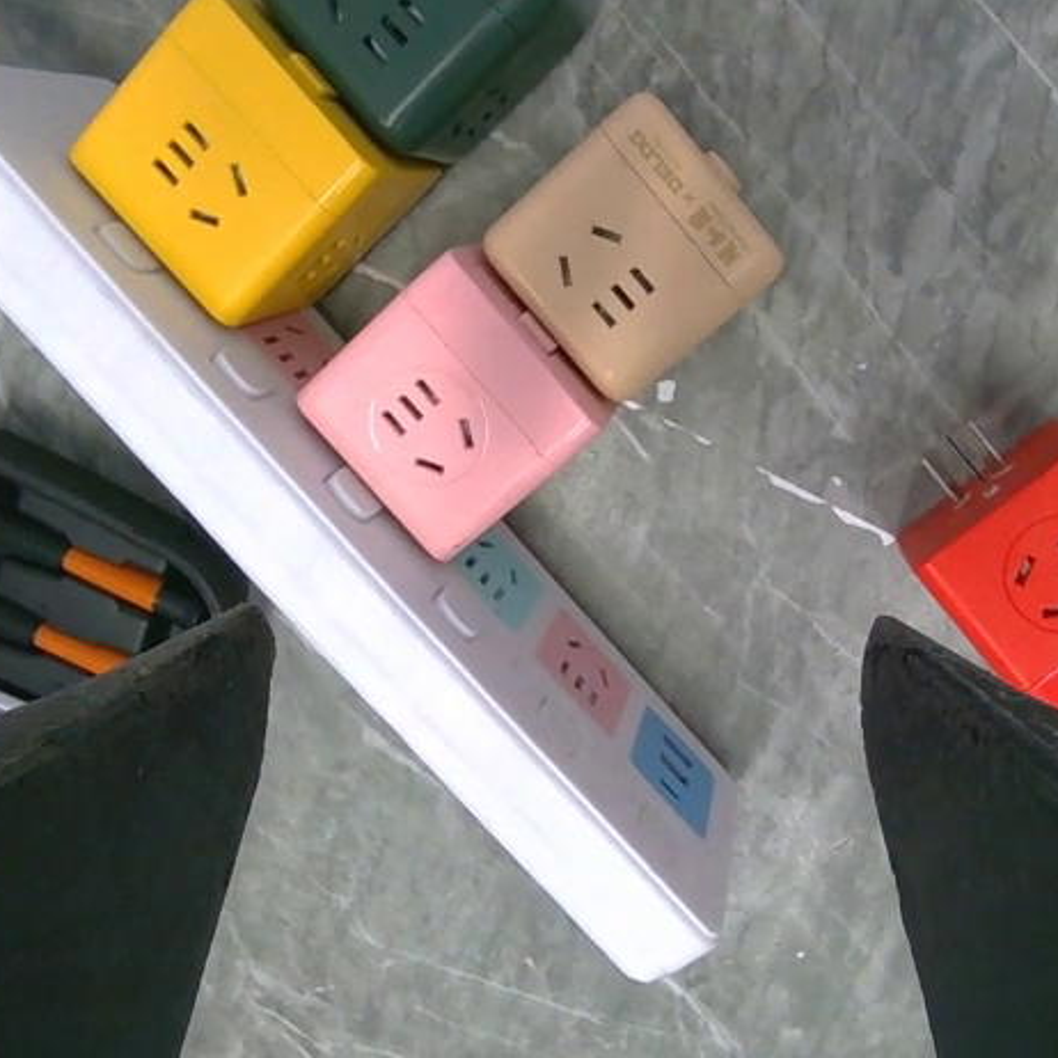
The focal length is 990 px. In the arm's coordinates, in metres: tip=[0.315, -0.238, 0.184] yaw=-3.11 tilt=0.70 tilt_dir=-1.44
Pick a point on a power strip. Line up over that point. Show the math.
Power strip: at (463, 644)
Spot straight below the gripper: (636, 466)
Error right in the image ~ -0.041 m
Error up in the image ~ -0.039 m
Image right, in the arm's axes = (cos(yaw), sin(yaw)) = (cos(-3.11), sin(-3.11)) = (-1.000, -0.032)
Image up, in the arm's axes = (-sin(yaw), cos(yaw)) = (0.032, -1.000)
Move = error right * image right + error up * image up = -0.041 * (-1.000, -0.032) + (-0.039) * (0.032, -1.000) = (0.040, 0.040) m
Goal = tip + move = (0.315, -0.238) + (0.040, 0.040) = (0.355, -0.198) m
Length of the move = sqrt(0.040**2 + 0.040**2) = 0.057 m
Lined up before the move (within 0.02 m)? 0.057 >= 0.02, so no
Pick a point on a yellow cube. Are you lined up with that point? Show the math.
Yellow cube: at (227, 159)
Spot straight below the gripper: (636, 466)
Error right in the image ~ -0.097 m
Error up in the image ~ 0.083 m
Image right, in the arm's axes = (cos(yaw), sin(yaw)) = (cos(-3.11), sin(-3.11)) = (-1.000, -0.032)
Image up, in the arm's axes = (-sin(yaw), cos(yaw)) = (0.032, -1.000)
Move = error right * image right + error up * image up = -0.097 * (-1.000, -0.032) + 0.083 * (0.032, -1.000) = (0.100, -0.080) m
Goal = tip + move = (0.315, -0.238) + (0.100, -0.080) = (0.415, -0.318) m
Length of the move = sqrt(0.100**2 + (-0.080)**2) = 0.128 m
Lined up (within 0.02 m)? 0.128 >= 0.02, so no
